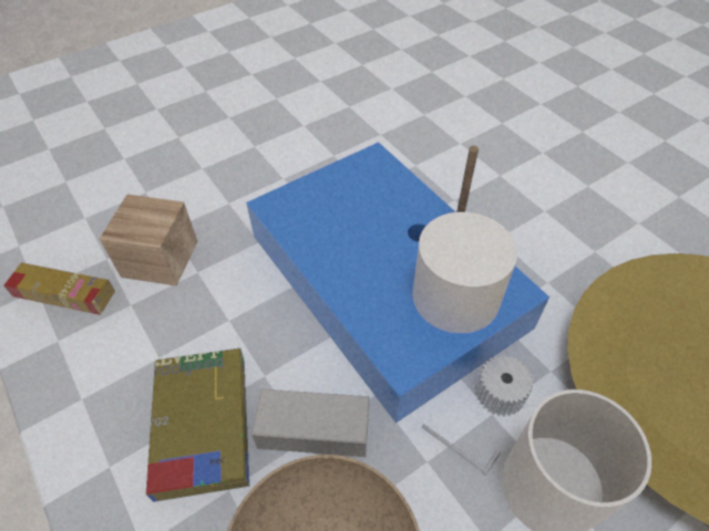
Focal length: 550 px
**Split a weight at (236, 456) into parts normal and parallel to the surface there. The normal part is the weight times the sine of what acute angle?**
about 90°

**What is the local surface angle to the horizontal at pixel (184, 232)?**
about 90°

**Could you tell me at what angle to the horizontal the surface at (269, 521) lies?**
about 51°

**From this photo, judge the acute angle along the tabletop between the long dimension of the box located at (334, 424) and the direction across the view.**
about 5°

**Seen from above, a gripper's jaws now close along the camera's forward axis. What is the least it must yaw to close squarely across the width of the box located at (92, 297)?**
about 13°

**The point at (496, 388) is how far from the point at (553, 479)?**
about 2.2 inches

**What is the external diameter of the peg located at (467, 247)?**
about 2.1 inches

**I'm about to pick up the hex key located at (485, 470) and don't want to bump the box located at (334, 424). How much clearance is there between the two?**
about 1.3 inches

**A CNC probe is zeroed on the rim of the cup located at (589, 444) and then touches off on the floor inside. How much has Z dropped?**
about 2.3 inches

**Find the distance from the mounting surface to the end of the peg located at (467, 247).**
about 1.9 inches

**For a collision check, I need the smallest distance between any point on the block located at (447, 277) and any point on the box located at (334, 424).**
about 0.4 inches

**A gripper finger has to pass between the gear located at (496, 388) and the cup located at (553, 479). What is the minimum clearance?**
about 0.7 inches

